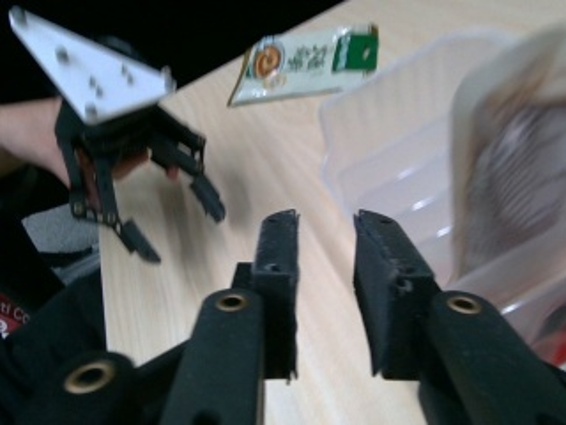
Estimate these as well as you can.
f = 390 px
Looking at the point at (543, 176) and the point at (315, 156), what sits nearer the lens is the point at (543, 176).
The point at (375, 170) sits 27 cm from the camera.
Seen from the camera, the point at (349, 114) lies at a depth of 27 cm.
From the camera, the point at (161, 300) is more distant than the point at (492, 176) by 17 cm.
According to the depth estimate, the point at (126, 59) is 24 cm from the camera.
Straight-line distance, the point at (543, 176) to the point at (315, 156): 23 cm.
